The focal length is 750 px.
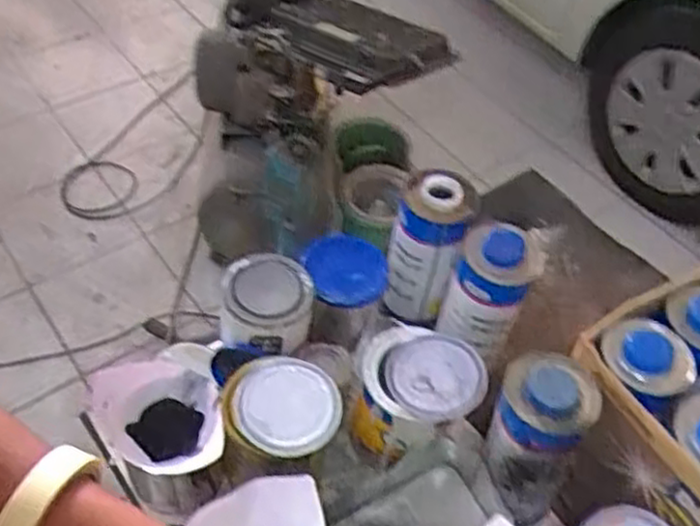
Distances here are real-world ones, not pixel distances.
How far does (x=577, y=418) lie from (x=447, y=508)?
0.710ft

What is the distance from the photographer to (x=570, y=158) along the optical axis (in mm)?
2622

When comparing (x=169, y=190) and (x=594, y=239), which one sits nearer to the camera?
(x=594, y=239)

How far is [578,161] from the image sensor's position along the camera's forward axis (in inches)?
102.30

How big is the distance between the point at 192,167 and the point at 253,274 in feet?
5.029

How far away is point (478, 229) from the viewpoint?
824mm

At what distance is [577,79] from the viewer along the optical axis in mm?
2427

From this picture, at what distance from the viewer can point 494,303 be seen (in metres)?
0.797

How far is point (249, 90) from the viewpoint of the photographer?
157.4 centimetres

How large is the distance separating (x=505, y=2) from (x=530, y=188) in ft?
5.178

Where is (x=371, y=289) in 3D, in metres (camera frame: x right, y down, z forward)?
(0.025, 0.031, 0.864)

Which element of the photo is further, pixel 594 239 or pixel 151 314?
pixel 151 314

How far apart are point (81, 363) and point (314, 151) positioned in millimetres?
944

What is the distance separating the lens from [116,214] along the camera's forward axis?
2138 millimetres

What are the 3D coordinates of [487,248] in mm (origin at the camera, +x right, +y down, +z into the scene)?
(145, -15, 786)

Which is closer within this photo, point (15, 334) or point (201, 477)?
point (201, 477)

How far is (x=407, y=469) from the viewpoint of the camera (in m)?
0.806

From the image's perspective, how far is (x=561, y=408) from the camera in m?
0.664

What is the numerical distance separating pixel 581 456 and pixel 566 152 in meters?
2.085

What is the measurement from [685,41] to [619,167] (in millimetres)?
581

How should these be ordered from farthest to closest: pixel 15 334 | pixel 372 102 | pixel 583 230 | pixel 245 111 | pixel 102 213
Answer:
pixel 372 102
pixel 102 213
pixel 15 334
pixel 245 111
pixel 583 230

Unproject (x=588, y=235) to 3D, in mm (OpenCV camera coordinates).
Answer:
(360, -42, 1132)

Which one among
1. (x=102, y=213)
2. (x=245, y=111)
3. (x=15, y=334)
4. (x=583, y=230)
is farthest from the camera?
(x=102, y=213)
